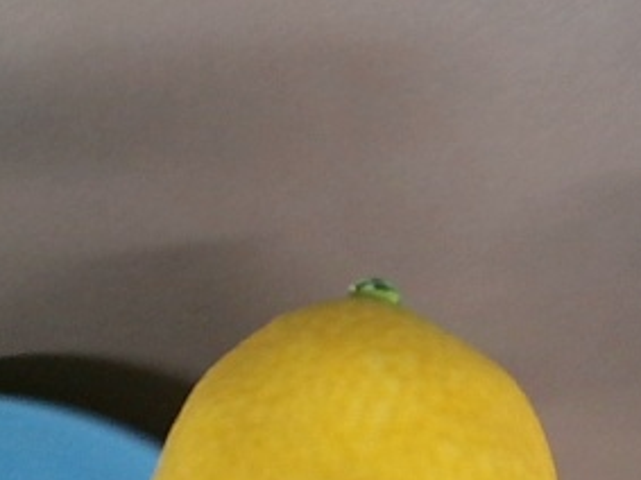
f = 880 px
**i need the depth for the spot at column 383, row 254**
That's 24.3 centimeters.

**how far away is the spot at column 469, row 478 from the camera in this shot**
Around 10.0 centimeters.

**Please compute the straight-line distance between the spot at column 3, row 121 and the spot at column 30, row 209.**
About 2.4 centimeters apart.

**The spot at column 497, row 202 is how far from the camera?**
About 23.7 centimeters.

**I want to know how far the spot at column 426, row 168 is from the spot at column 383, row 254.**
About 2.7 centimeters.

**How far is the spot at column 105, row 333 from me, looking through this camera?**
The depth is 25.4 centimeters.

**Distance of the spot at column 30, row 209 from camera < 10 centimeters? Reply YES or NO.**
NO

